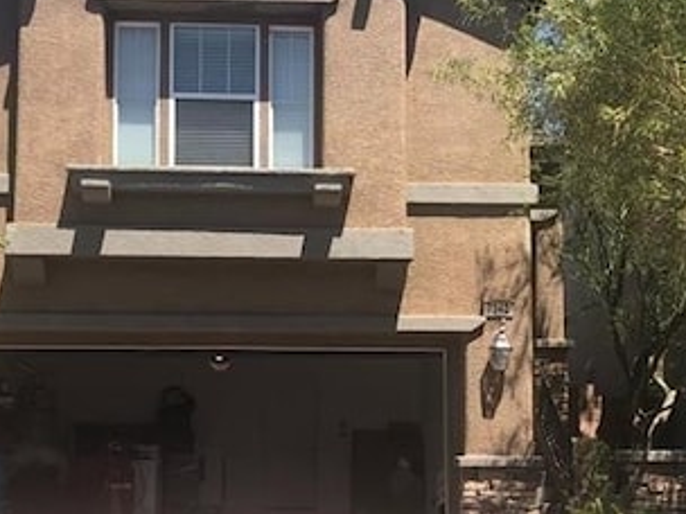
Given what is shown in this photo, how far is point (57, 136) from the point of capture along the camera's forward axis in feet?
43.5

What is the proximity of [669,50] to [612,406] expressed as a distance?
1117 cm

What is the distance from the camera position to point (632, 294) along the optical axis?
18407 mm

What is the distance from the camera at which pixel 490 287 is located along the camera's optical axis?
13811mm

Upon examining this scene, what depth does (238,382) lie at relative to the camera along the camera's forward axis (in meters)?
19.6

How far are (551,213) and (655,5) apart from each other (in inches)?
224

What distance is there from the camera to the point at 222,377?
1960 centimetres

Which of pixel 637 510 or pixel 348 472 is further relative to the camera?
pixel 348 472

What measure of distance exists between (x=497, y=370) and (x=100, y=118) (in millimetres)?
4974

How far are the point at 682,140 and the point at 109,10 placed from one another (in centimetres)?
715

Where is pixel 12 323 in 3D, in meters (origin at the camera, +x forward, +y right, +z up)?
(13.22, -3.45, -0.70)

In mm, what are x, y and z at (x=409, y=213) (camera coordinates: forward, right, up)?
(13747, 714, 467)

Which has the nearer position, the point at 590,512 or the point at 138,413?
the point at 590,512

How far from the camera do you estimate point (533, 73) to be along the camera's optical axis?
34.6 ft

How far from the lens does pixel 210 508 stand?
746 inches

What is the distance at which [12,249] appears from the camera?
12.9m

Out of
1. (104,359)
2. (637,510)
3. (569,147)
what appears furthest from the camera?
(104,359)

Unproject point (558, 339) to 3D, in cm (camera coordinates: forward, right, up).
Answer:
(1654, 280, -107)

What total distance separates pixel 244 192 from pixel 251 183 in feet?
0.42

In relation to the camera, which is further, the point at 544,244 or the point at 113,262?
the point at 544,244

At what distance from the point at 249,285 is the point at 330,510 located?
6.77m

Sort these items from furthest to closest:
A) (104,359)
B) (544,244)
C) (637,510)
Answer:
(104,359), (544,244), (637,510)

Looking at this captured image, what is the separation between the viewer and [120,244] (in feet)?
43.0
